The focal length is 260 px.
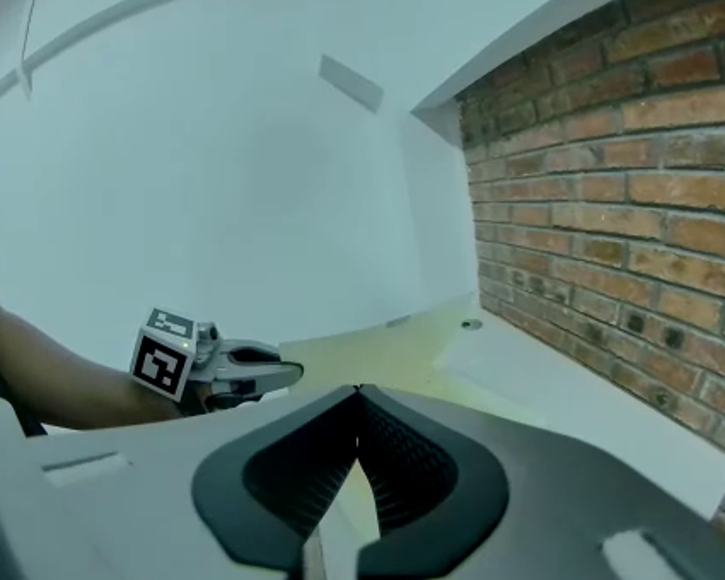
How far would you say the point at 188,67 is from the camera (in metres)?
0.591

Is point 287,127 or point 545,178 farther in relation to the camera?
point 287,127

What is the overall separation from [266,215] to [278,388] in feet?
2.150

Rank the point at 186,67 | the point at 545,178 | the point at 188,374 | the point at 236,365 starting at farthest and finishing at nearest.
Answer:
the point at 186,67 > the point at 545,178 > the point at 236,365 > the point at 188,374

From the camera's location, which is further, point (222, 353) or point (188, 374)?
point (222, 353)

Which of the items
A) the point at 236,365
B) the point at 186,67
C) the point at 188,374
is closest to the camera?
the point at 188,374

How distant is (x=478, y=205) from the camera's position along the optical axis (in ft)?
2.381

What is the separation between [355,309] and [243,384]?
0.678 m

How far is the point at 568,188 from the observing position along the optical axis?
0.415m

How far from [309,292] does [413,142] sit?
59.6 centimetres

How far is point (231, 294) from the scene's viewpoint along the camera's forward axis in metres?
0.848

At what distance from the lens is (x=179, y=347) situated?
0.224 m

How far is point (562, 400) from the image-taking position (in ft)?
1.426

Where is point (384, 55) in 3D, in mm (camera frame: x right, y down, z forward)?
(65, -686, 584)

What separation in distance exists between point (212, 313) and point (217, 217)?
339 millimetres

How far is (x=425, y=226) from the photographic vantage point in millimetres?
767

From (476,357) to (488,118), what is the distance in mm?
634

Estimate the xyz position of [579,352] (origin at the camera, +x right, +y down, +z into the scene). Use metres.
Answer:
(0.498, 0.154, 0.490)

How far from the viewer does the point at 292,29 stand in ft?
2.022

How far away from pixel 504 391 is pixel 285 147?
0.914 metres

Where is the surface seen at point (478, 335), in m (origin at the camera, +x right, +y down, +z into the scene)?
(0.342, 0.138, 0.726)

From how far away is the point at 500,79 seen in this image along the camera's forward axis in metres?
0.458

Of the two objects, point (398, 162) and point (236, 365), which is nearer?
point (236, 365)
